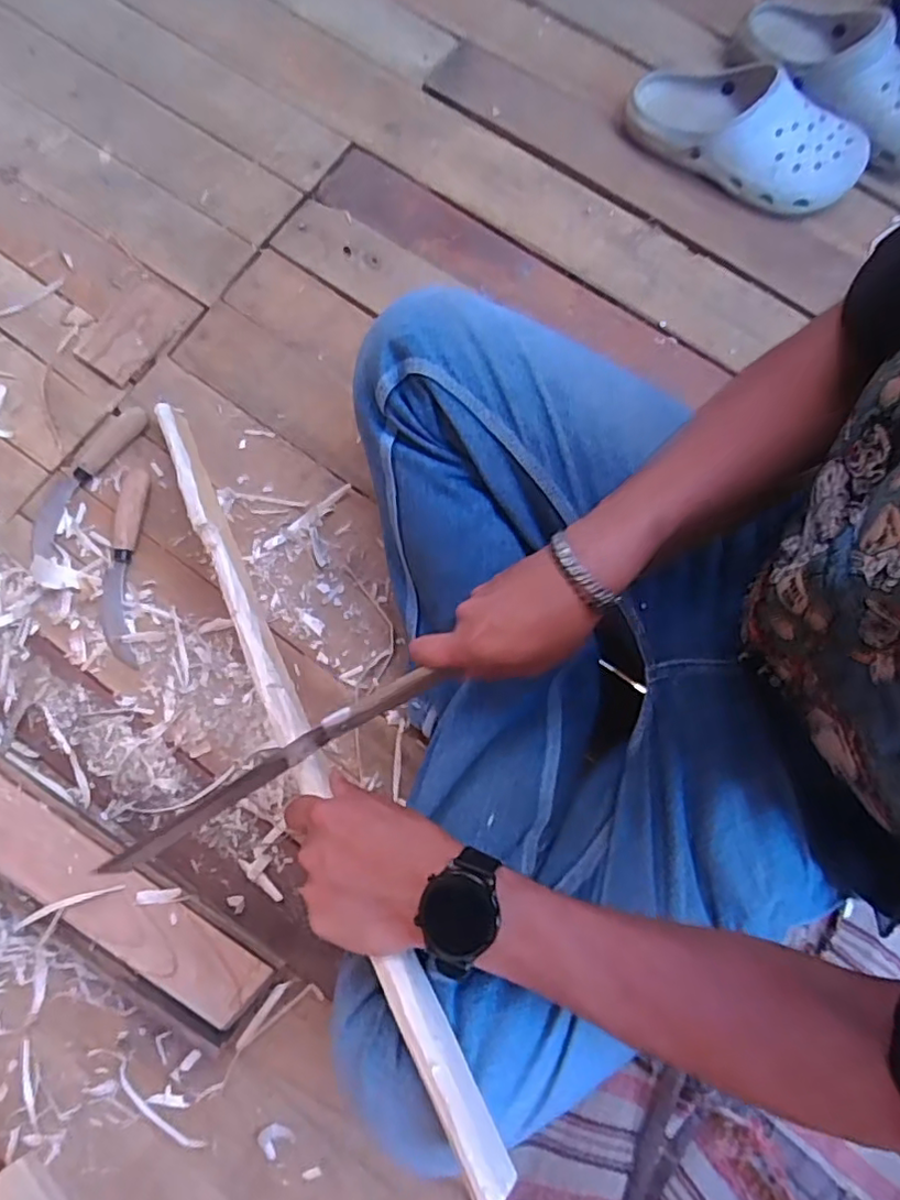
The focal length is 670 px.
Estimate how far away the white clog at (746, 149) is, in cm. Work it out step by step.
Opposite edges: (645, 74), (853, 186)
Actual size parallel to the image plane ≈ 27.9 cm
Size in pixels = √((853 − 645)² + (186 − 74)²) = 236 px
Depth = focal length × actual size / size in pixels = 670 × 27.9 / 236 = 79.2 cm
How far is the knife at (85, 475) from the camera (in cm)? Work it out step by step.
Opposite edges: (134, 407), (38, 585)
Actual size parallel to the image plane ≈ 21.3 cm
Size in pixels = √((134 − 38)² + (585 − 407)²) = 202 px
Depth = focal length × actual size / size in pixels = 670 × 21.3 / 202 = 70.6 cm
